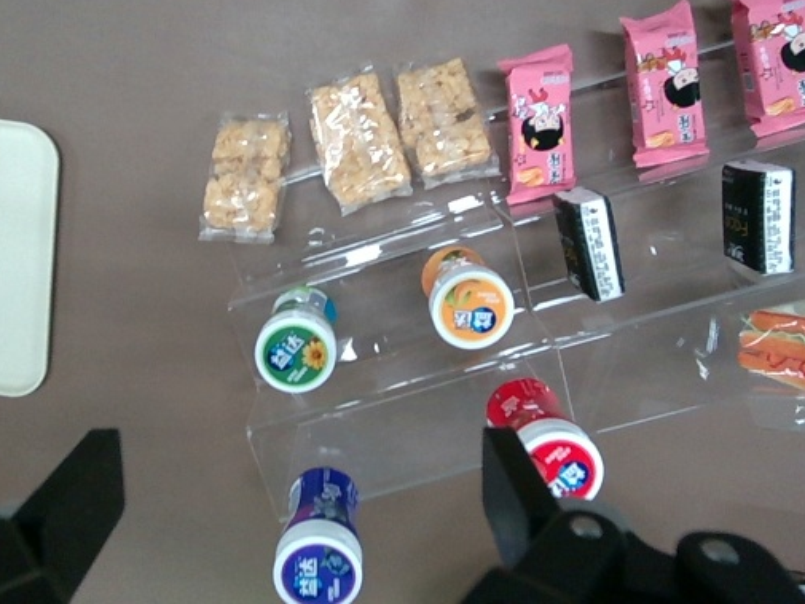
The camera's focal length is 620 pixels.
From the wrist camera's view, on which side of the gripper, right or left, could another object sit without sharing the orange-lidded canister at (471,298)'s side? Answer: left
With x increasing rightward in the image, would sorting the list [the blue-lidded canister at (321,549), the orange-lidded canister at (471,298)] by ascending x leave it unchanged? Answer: yes
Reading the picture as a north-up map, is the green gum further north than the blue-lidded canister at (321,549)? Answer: yes
